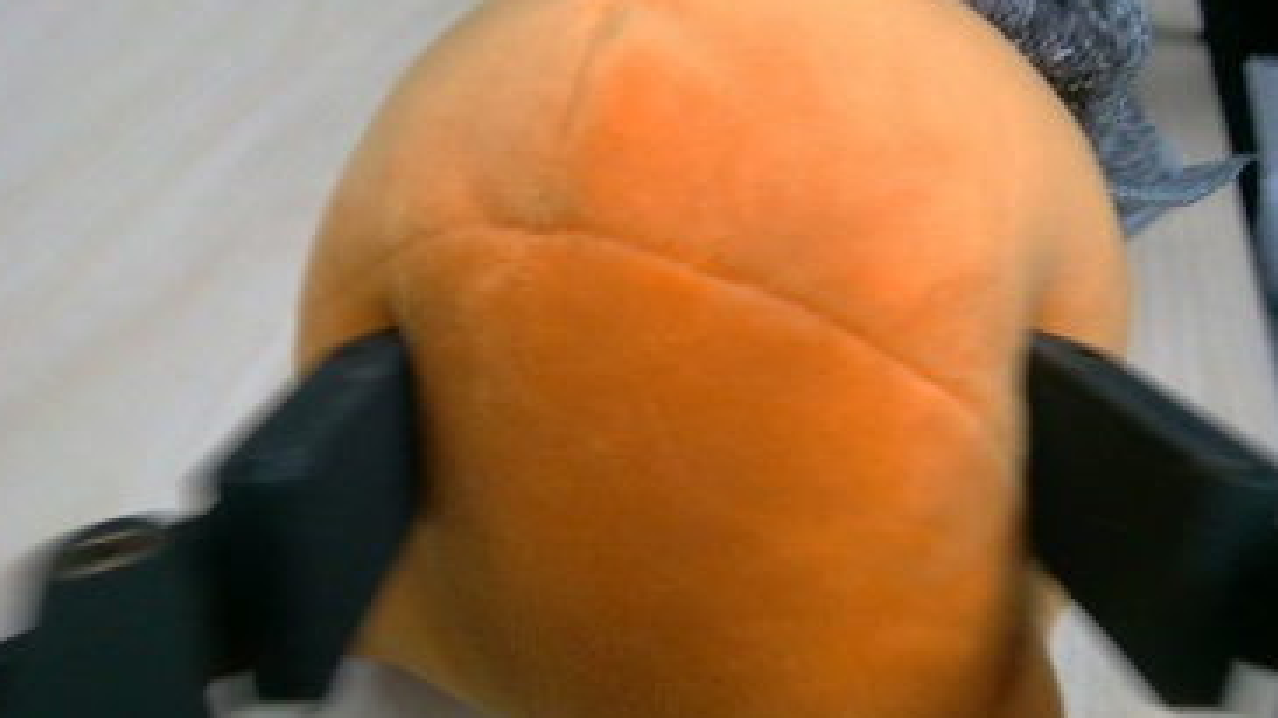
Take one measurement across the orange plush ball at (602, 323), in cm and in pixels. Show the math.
Real size ≈ 10.3 cm
Opposite edges: (299, 323), (1125, 323)
Size in pixels = 1125 − 299 = 826 px
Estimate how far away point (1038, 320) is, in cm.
8.4
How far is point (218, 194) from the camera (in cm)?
19.8
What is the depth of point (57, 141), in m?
0.205
